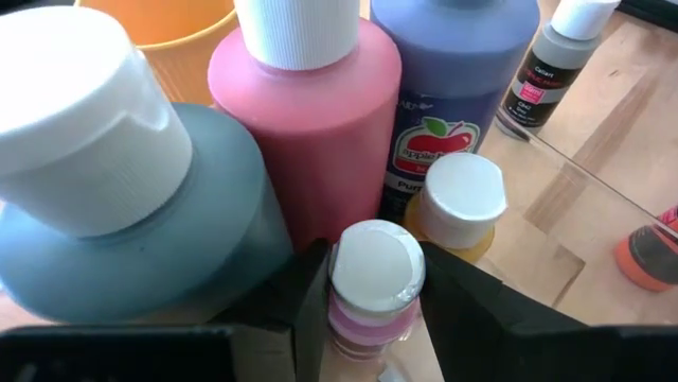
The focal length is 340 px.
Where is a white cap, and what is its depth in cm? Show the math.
Position in the image: (376, 266)
Edge pixels: (370, 312), (389, 222)
Apparent size = sqrt((389 - 370)**2 + (312 - 222)**2) = 92 px
Actual size ~ 2.5 cm
Distance = focal length * actual size / apparent size = 340 * 2.5 / 92 = 9.2 cm
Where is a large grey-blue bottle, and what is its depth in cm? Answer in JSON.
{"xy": [139, 233], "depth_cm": 5.5}
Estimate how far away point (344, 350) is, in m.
0.15
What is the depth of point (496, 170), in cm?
11.0
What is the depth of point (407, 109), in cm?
10.9
